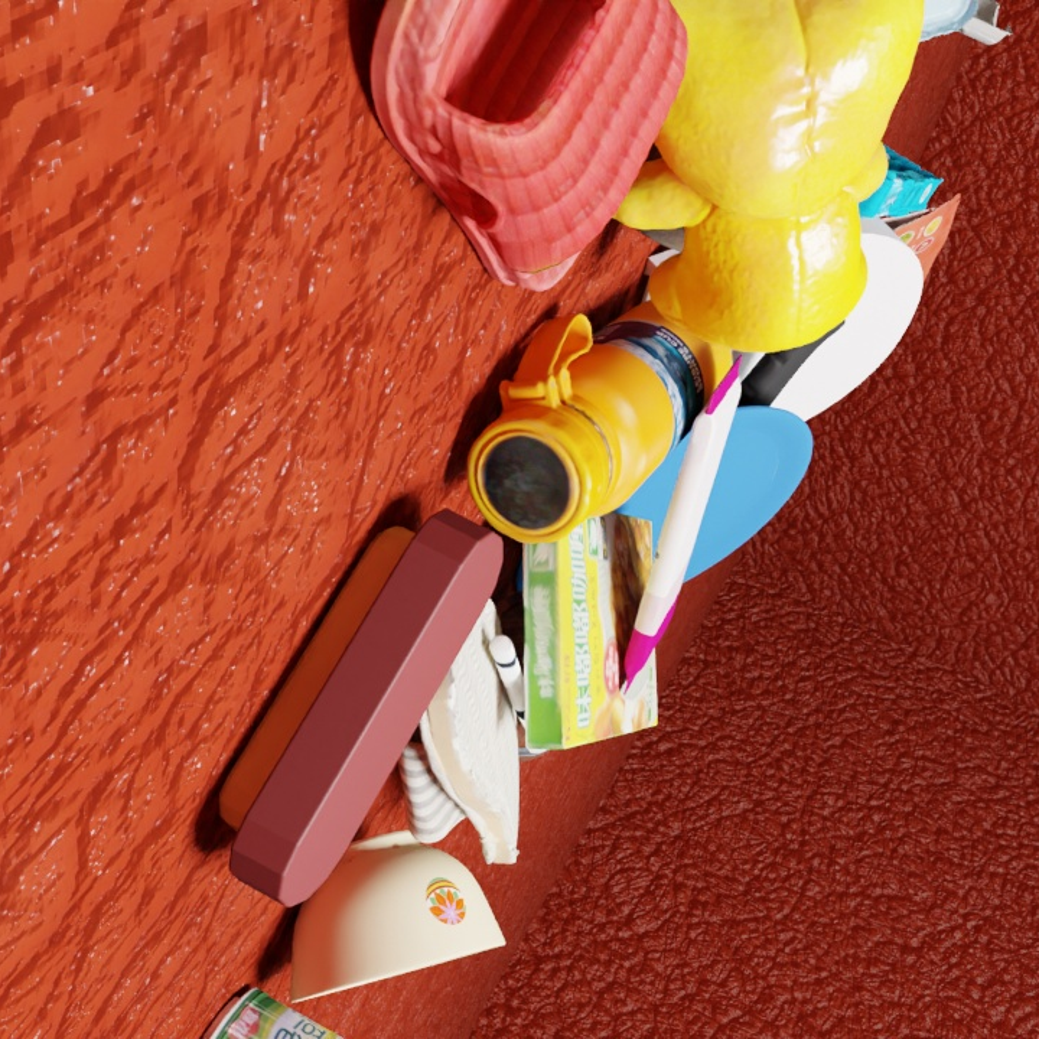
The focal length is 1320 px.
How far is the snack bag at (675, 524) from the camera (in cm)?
74.7
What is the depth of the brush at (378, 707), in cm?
55.5
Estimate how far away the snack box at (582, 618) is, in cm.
76.8
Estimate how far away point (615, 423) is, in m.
0.648
